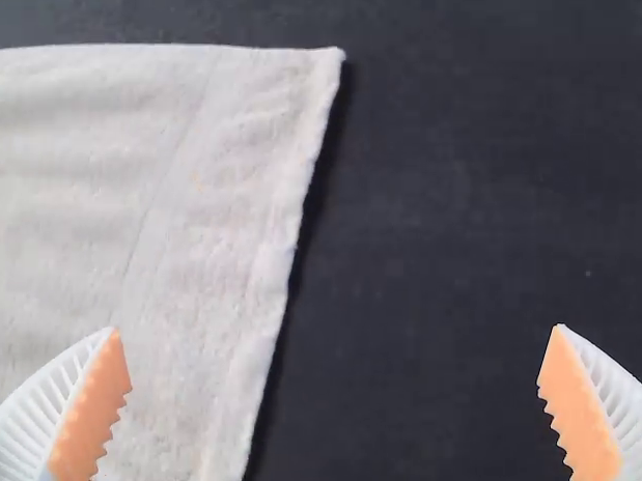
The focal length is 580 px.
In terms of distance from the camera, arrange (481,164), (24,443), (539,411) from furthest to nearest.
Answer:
(481,164)
(539,411)
(24,443)

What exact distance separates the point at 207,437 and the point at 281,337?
59 mm

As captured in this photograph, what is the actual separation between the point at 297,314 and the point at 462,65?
18.9 cm

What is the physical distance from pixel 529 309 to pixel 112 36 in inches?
13.59

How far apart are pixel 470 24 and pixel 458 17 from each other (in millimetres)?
11

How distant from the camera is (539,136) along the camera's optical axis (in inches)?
11.97

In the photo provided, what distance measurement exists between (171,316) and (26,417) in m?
0.173

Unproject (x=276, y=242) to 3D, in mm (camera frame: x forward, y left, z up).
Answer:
(279, 22, -1)

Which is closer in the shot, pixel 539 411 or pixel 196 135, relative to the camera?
pixel 539 411

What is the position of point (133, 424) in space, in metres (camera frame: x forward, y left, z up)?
(0.241, 0.088, -0.085)

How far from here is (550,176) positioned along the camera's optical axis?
290 mm

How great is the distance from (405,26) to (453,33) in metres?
0.033

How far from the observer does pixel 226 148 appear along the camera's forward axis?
1.020ft

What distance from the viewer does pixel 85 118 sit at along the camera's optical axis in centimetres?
33.7

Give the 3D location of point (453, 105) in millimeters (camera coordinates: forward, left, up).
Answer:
(319, -77, 80)

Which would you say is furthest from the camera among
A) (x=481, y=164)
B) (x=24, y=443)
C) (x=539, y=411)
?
(x=481, y=164)

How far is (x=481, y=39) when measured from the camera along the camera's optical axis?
34.7cm

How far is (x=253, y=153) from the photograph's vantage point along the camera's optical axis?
30.7 centimetres

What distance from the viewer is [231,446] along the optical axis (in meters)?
0.234

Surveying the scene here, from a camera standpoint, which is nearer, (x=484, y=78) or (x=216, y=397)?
(x=216, y=397)

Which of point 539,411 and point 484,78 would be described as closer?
point 539,411

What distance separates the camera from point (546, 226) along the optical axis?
275mm

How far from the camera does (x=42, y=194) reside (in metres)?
0.312
